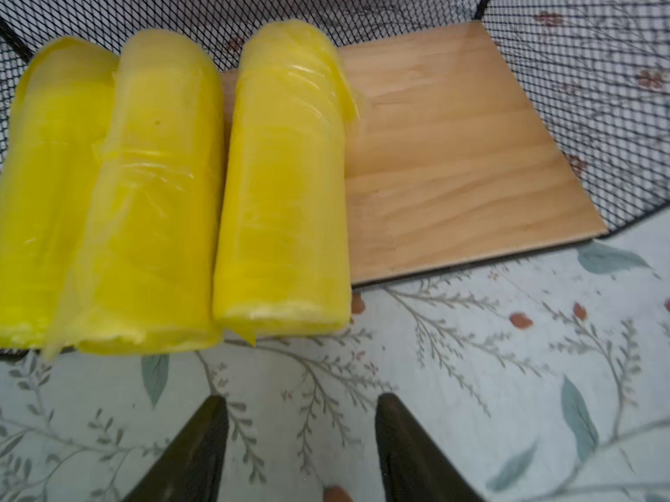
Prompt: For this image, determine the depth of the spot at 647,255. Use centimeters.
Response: 15.4 cm

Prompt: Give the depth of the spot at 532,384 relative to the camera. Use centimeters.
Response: 13.3 cm

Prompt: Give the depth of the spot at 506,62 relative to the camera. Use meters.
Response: 0.204 m

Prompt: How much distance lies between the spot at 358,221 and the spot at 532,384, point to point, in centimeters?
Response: 9.8 cm

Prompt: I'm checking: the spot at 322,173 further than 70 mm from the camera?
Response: Yes

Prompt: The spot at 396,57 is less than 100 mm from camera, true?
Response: No

